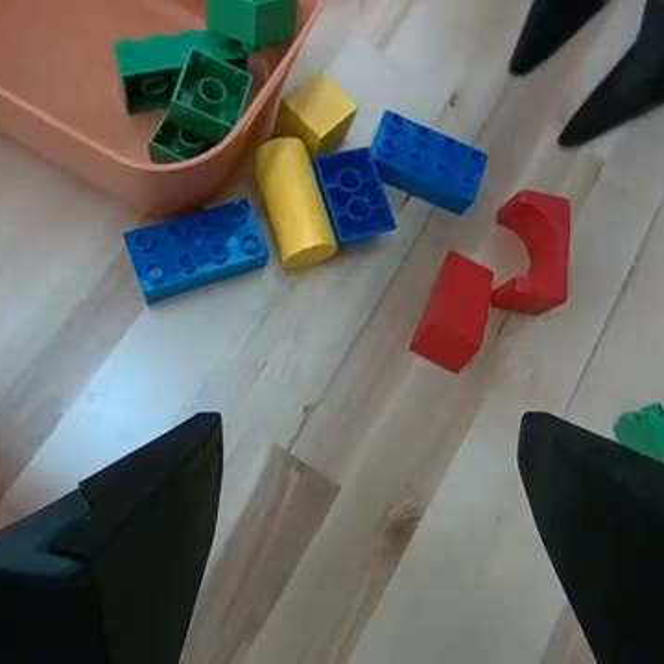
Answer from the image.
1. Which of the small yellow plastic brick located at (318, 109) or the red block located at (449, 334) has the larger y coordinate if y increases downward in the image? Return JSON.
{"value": "the red block"}
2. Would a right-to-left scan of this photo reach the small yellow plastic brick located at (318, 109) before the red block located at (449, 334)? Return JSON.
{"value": "no"}
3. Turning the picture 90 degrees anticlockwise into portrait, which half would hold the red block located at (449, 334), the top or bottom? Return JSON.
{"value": "top"}
